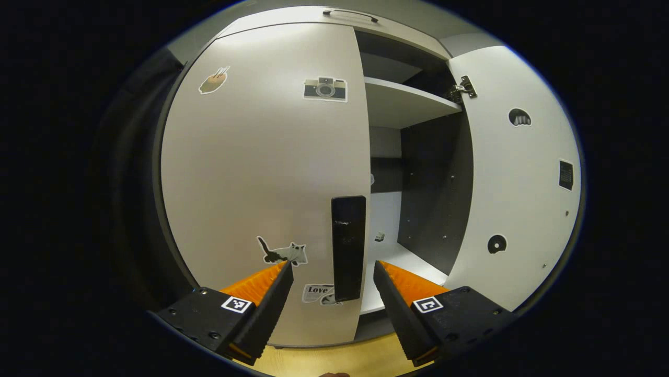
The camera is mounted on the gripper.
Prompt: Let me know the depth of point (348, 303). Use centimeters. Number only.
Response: 20.0

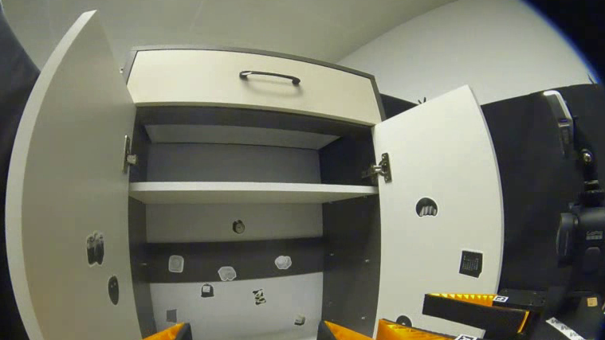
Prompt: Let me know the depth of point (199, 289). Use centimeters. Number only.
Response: 44.7

